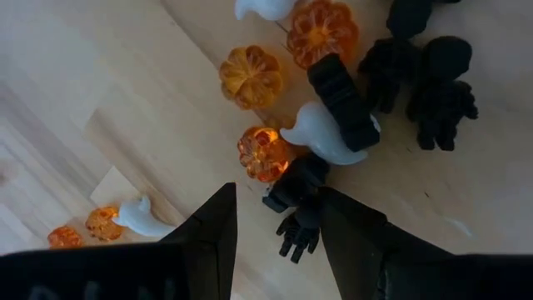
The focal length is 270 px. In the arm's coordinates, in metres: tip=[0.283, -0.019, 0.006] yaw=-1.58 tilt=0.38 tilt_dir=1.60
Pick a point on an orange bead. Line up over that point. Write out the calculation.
Orange bead: pixel (325, 30)
Going straight down, the gripper lands at: (293, 199)
Offset right in the picture: about 0.008 m
Offset up in the picture: about 0.062 m
Picture right, in the arm's axes = (cos(yaw), sin(yaw)) = (cos(-1.58), sin(-1.58)) = (-0.009, -1.000)
Picture up, in the arm's axes = (-sin(yaw), cos(yaw)) = (1.000, -0.009)
Move = offset right * picture right + offset up * picture up = 0.008 * (-0.009, -1.000) + 0.062 * (1.000, -0.009) = (0.062, -0.009) m
Target = tip + move = (0.283, -0.019) + (0.062, -0.009) = (0.345, -0.028) m
Length of the move = sqrt(0.062^2 + (-0.009)^2) = 0.063 m
Lined up before moving (within 0.02 m)? 0.063 >= 0.02, so no
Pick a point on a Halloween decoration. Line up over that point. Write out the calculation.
Halloween decoration: pixel (265, 152)
Going straight down, the gripper lands at: (293, 199)
Offset right in the picture: about -0.012 m
Offset up in the picture: about 0.019 m
Picture right, in the arm's axes = (cos(yaw), sin(yaw)) = (cos(-1.58), sin(-1.58)) = (-0.009, -1.000)
Picture up, in the arm's axes = (-sin(yaw), cos(yaw)) = (1.000, -0.009)
Move = offset right * picture right + offset up * picture up = -0.012 * (-0.009, -1.000) + 0.019 * (1.000, -0.009) = (0.019, 0.012) m
Target = tip + move = (0.283, -0.019) + (0.019, 0.012) = (0.302, -0.007) m
Length of the move = sqrt(0.019^2 + 0.012^2) = 0.022 m
Lined up before moving (within 0.02 m)? 0.022 >= 0.02, so no
